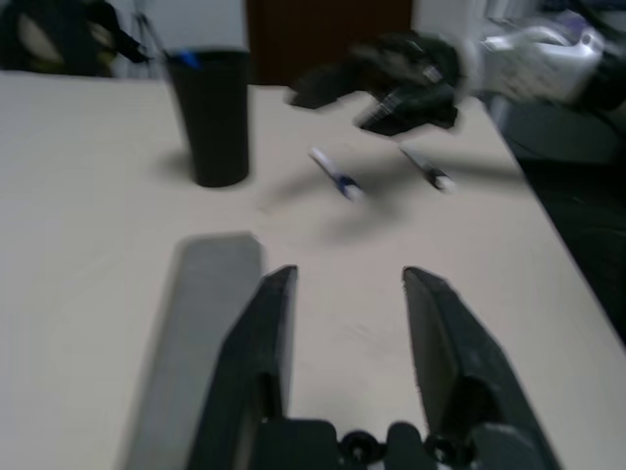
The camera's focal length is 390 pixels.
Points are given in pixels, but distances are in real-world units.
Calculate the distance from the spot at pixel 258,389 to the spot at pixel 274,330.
15 mm
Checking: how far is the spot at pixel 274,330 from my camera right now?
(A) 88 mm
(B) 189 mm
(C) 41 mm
A
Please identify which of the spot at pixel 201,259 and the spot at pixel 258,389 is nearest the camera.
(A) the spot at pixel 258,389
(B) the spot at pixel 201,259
A
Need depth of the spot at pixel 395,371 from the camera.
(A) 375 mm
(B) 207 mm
B
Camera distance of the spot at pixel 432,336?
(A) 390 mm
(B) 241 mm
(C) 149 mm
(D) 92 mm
D
